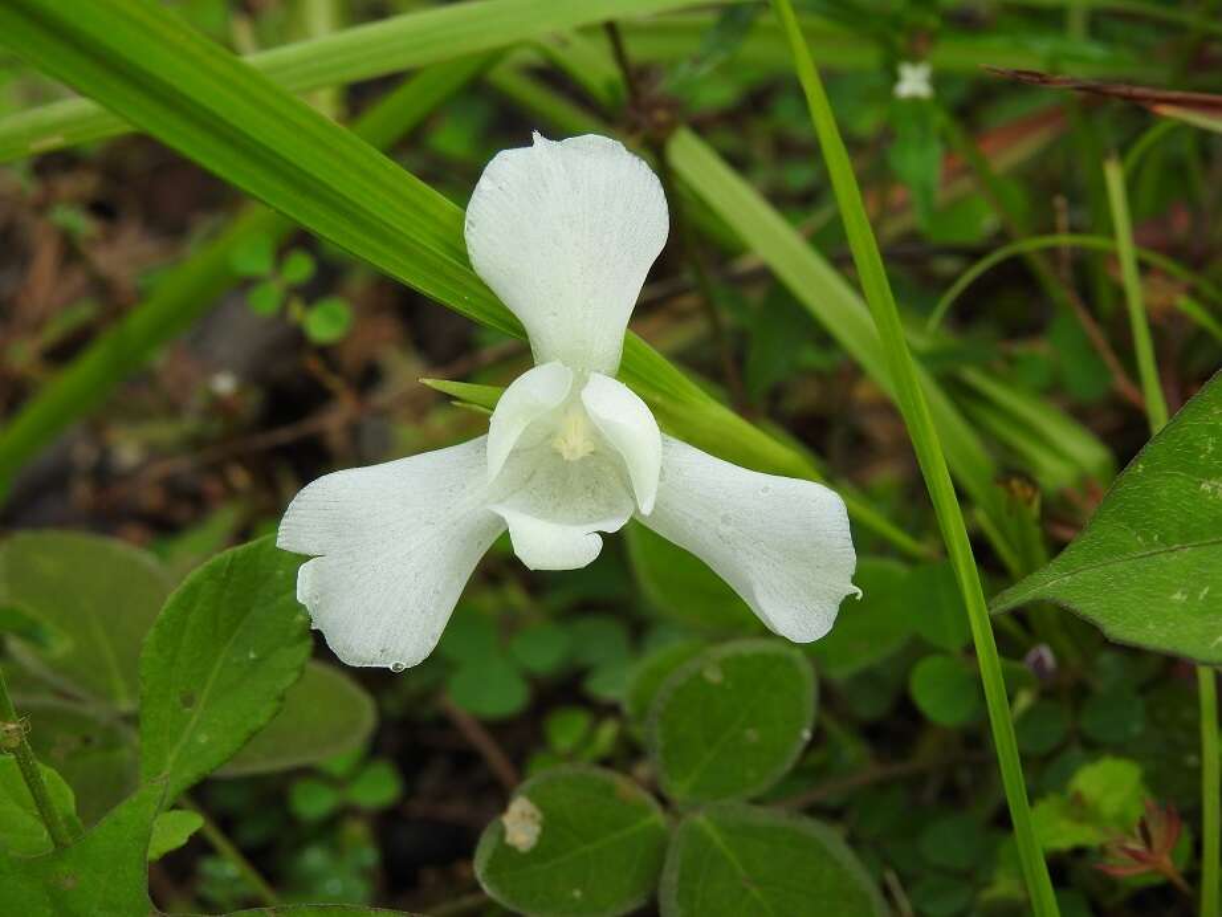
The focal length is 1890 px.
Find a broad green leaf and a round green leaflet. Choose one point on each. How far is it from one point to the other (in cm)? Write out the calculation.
Broad green leaf: pixel (220, 661), depth: about 15.5 cm
Round green leaflet: pixel (732, 721), depth: about 16.9 cm
Gap in the image plane: about 4.3 cm
Depth gap = 16.9 - 15.5 = 1.4 cm
Total distance = sqrt(gap in the image plane^2 + depth gap^2) = sqrt(4.3^2 + 1.4^2) = 4.5 cm
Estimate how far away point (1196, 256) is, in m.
0.216
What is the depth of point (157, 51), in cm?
15.5
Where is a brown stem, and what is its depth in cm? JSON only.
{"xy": [679, 219], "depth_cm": 20.1}
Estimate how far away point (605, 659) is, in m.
0.209
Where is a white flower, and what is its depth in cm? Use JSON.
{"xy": [557, 441], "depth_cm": 14.7}
